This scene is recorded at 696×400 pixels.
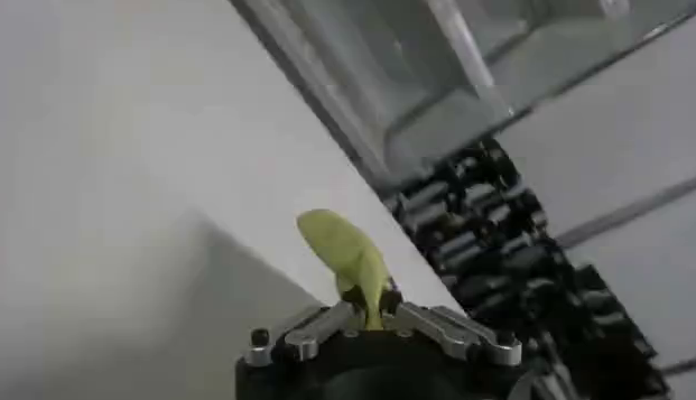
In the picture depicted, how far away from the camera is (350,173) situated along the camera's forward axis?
0.60m

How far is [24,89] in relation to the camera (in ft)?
0.63

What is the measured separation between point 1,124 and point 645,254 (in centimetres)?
251.0

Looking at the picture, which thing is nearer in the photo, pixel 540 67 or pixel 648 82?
pixel 540 67

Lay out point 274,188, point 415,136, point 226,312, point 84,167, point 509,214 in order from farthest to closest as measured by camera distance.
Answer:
point 509,214 → point 415,136 → point 274,188 → point 226,312 → point 84,167

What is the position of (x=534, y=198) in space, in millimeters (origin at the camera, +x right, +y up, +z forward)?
(654, 4, 1295)

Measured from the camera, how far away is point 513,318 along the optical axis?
1470 millimetres

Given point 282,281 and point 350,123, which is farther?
point 350,123

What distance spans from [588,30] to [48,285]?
4.190 feet

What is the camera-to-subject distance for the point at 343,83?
1241 mm

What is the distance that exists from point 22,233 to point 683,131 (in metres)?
2.20

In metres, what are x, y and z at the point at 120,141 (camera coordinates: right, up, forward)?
(-0.141, 0.036, 0.228)

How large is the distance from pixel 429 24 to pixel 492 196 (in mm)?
624

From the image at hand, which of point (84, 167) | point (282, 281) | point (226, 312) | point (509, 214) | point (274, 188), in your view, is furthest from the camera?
point (509, 214)

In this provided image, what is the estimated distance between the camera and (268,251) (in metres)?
0.30

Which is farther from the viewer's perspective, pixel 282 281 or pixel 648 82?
pixel 648 82

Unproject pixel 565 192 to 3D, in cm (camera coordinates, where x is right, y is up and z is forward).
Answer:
(105.9, 3.8, 179.0)

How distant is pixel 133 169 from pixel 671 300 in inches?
110.13

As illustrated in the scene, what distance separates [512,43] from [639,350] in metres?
1.35

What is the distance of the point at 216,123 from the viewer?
0.33 meters

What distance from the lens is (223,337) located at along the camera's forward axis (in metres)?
0.22

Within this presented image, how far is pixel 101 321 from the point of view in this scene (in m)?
0.17

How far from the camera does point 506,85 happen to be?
3.538ft
